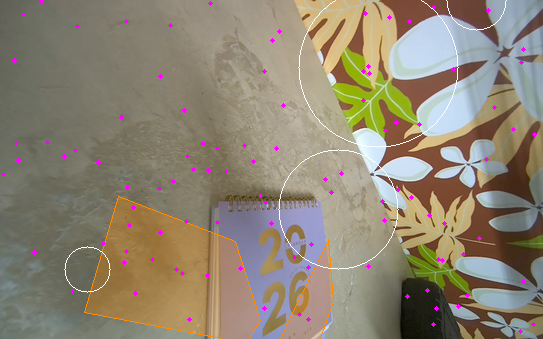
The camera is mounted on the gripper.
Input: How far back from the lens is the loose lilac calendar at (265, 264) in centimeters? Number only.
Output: 17.1
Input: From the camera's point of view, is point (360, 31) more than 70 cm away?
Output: nope
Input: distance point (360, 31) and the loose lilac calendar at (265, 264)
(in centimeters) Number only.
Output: 34.4
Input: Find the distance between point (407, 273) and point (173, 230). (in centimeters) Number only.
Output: 58.0
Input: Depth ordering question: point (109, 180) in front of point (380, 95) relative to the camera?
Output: yep
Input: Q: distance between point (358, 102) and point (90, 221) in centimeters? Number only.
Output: 40.4
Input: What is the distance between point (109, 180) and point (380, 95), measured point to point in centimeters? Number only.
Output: 39.5
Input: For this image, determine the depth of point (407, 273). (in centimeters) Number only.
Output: 48.2
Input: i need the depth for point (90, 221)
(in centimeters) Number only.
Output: 11.2
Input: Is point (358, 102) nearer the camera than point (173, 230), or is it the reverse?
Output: point (173, 230)
